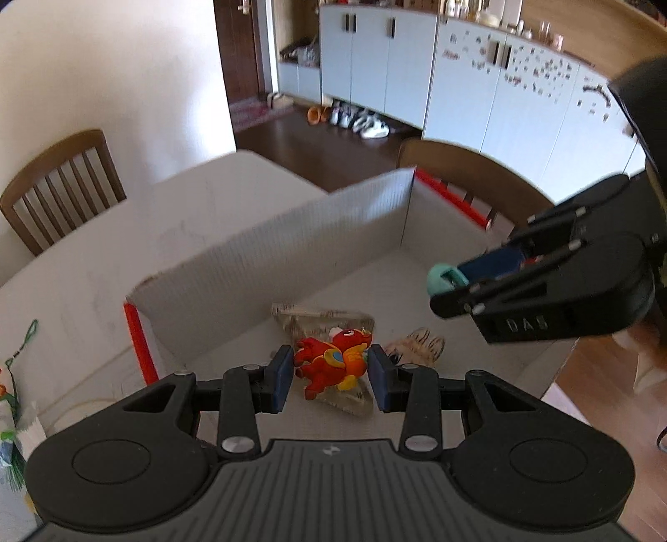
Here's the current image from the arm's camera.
In camera coordinates, the spot at 174,217 has a depth of 41 centimeters.
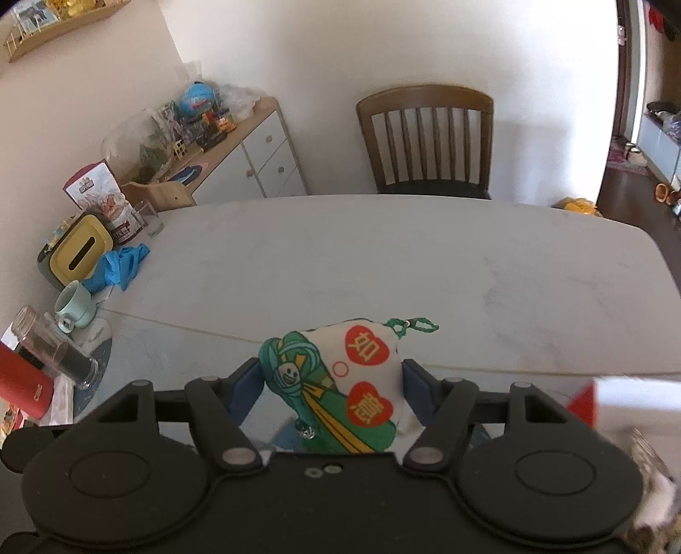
In camera coordinates, the spot at 224,57 has a depth of 92 centimeters.
